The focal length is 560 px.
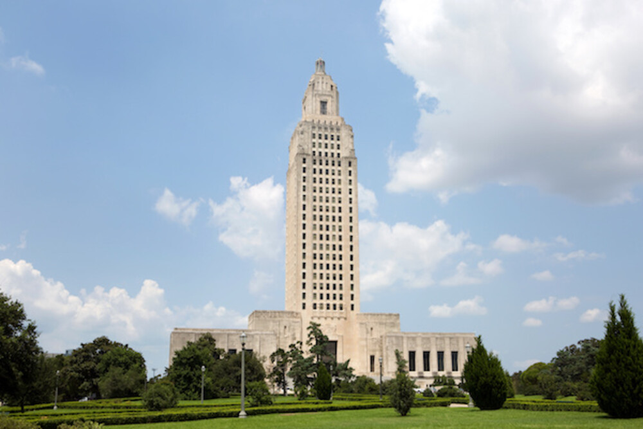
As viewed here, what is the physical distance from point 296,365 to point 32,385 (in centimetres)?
3825

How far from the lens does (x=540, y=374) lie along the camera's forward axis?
64312 millimetres

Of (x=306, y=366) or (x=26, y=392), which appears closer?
(x=26, y=392)

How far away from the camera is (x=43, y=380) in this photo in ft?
145

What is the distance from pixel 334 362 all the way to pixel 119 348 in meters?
28.2

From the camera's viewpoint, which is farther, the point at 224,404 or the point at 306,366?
the point at 306,366

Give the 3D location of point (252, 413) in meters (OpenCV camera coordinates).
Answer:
(-3.95, 11.40, 31.97)

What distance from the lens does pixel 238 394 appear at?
217 ft

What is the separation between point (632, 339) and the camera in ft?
77.8

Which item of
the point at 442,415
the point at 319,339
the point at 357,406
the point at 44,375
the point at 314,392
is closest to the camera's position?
the point at 442,415

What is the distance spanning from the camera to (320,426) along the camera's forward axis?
24.2 metres

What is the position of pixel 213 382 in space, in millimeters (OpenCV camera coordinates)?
(-12549, 19439, 64750)

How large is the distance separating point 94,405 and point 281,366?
37.3 meters

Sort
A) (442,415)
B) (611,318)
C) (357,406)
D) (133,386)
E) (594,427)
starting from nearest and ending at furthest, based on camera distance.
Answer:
(594,427)
(611,318)
(442,415)
(357,406)
(133,386)

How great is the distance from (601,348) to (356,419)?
12.0m

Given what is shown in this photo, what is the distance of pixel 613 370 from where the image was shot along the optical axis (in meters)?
23.3

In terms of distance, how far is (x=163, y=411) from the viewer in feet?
107

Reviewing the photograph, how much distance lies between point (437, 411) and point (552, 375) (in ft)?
109

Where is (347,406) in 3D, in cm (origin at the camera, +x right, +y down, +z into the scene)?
(167, 1231, 3578)

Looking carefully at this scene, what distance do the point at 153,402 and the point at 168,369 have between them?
36.3 m

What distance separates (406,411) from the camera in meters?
29.7

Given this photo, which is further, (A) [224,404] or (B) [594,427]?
(A) [224,404]

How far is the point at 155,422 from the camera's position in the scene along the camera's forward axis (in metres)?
29.2
